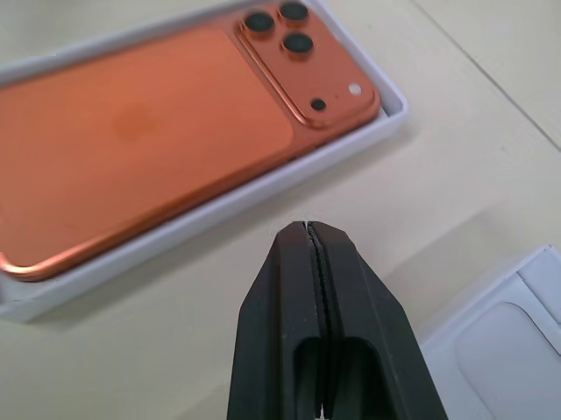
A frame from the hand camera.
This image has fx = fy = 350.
Query: Which of the spot at (40, 327) and the spot at (379, 152) is at the front, depth-wise?
(a) the spot at (40, 327)
(b) the spot at (379, 152)
Result: a
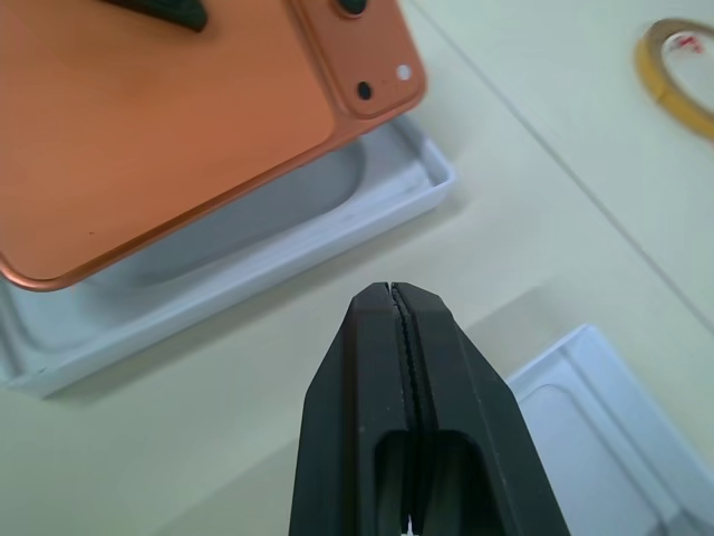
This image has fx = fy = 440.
Query: Which of the spot at (514, 447) and the spot at (116, 223) is at the front, depth-wise?
(a) the spot at (514, 447)
(b) the spot at (116, 223)
Result: a
